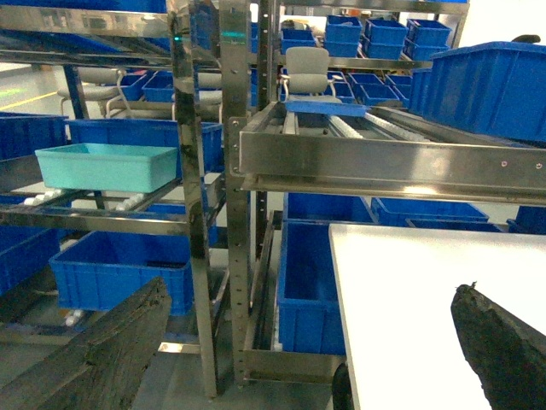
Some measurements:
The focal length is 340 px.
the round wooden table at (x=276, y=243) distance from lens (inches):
no round wooden table visible
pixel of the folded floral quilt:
not in view
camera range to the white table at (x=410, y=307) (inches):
18.7
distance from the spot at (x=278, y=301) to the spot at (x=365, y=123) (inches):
27.2
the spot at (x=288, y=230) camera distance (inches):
49.4
